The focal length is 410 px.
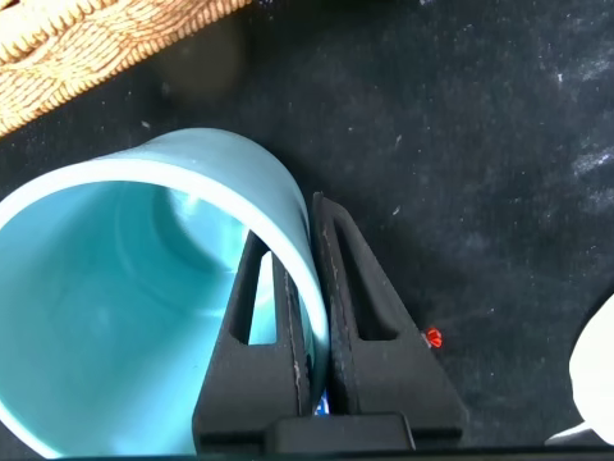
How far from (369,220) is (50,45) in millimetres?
125

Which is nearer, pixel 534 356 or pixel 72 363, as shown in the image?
pixel 72 363

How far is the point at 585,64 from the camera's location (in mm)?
155

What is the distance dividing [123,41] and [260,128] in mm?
58

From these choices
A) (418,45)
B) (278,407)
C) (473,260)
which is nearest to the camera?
(278,407)

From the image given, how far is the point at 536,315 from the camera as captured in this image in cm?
18.3

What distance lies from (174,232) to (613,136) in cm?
17.0

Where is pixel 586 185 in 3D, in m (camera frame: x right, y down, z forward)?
(0.105, -0.017, 0.167)

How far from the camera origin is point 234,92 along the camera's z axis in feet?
0.521

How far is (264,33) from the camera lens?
153 mm

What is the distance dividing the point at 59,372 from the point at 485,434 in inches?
7.25

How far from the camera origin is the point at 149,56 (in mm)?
155

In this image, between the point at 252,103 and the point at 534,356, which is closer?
the point at 252,103

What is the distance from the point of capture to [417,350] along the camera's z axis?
0.264ft

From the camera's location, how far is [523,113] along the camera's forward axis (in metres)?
0.160

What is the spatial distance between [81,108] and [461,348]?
191 millimetres

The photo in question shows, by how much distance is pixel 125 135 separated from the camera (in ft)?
0.535

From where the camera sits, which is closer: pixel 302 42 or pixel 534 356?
pixel 302 42

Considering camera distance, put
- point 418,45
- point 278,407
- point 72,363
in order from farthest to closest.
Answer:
point 418,45 > point 72,363 > point 278,407

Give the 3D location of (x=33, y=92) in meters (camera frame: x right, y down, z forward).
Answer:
(-0.097, -0.049, 0.137)

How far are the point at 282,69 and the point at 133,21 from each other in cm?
5.7

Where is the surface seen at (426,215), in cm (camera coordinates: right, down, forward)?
(4.7, -0.6, 17.1)

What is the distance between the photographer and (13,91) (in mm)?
126
